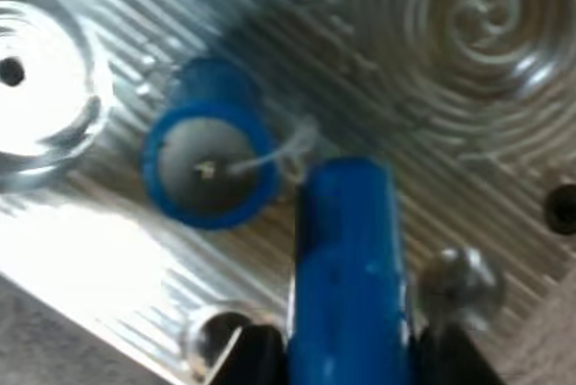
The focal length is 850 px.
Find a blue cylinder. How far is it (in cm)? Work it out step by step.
Position in the image: (213, 129)
Opposite edges: (141, 163), (266, 128)
Size in the image = sqrt((266 - 141)^2 + (163 - 128)^2) = 130 px
Real size ≈ 1.8 cm
Distance = focal length * real size / size in the image = 850 * 1.8 / 130 = 11.8 cm
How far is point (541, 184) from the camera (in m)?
0.171
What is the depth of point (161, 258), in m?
0.167
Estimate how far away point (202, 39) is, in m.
0.160
